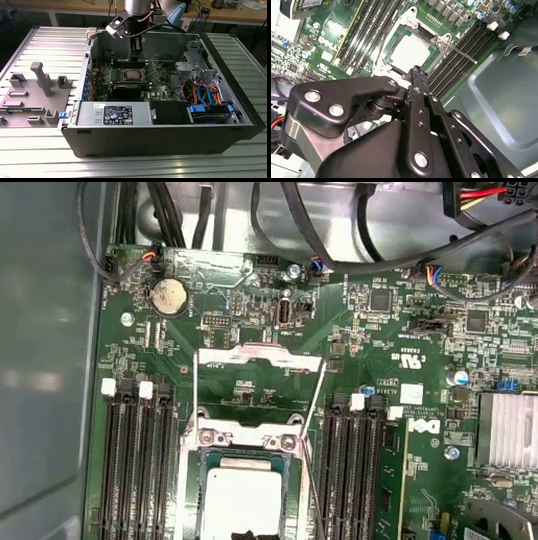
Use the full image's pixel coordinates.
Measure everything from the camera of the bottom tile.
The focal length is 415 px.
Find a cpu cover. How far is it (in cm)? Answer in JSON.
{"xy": [258, 355], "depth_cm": 23.8}
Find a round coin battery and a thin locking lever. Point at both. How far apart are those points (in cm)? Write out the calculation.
Round coin battery: at (169, 295), depth: about 23.4 cm
Thin locking lever: at (312, 481), depth: about 23.4 cm
Difference in the image plane: about 13.3 cm
Depth difference = 23.4 - 23.4 = 0.0 cm
Straight-line distance = sqrt(difference in the image plane^2 + depth difference^2) = sqrt(13.3^2 + 0.0^2) = 13.3 cm
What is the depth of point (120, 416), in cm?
23.7
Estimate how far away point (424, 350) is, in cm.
24.2
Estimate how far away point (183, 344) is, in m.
0.240
